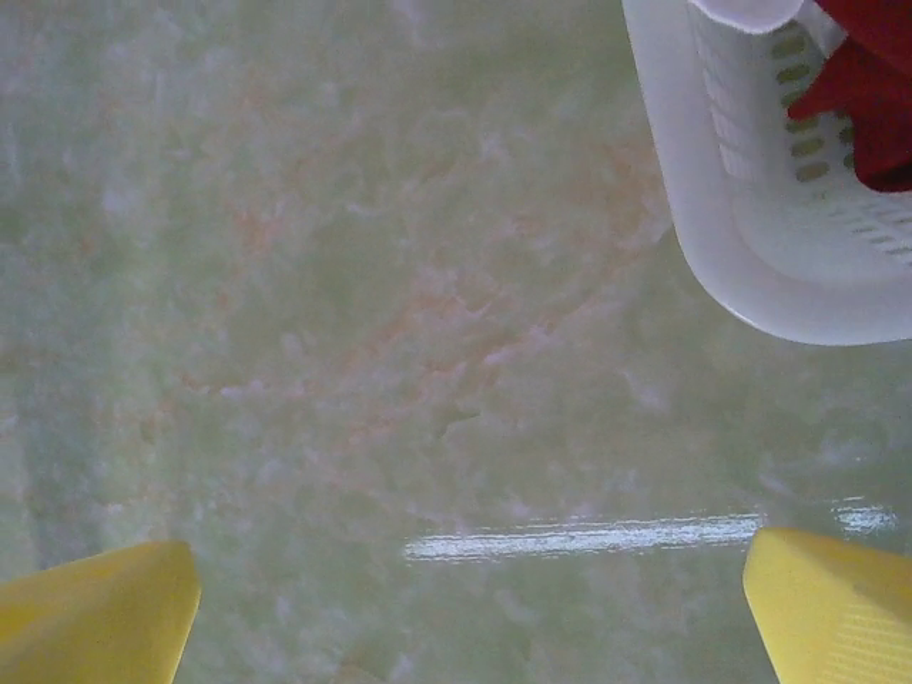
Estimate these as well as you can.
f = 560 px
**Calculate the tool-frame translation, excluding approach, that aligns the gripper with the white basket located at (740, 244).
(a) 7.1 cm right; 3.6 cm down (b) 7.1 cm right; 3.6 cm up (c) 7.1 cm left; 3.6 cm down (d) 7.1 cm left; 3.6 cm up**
b

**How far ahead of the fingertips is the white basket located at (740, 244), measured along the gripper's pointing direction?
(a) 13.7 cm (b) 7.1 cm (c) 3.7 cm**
b

